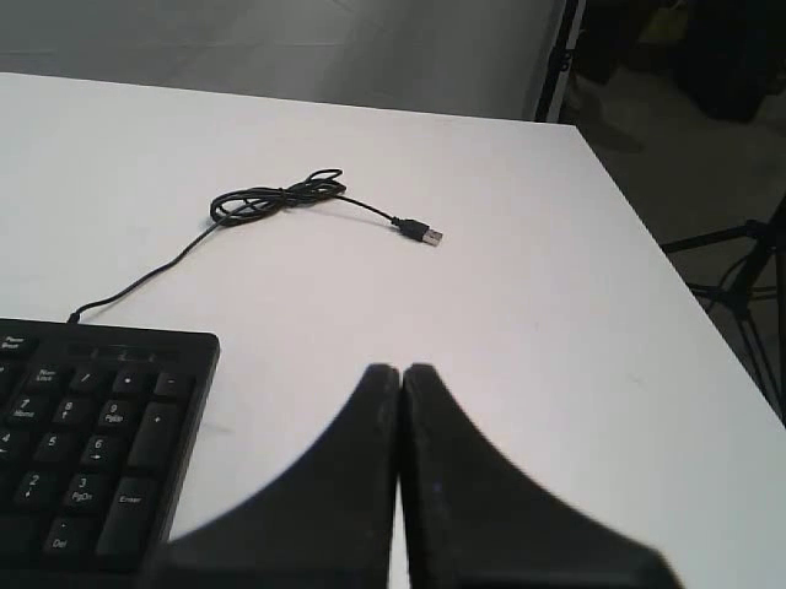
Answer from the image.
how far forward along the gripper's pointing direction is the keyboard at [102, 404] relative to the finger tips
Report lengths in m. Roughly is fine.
0.14
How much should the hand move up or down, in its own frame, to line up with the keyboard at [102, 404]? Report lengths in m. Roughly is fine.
down 0.08
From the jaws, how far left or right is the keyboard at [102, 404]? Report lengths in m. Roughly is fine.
left 0.13
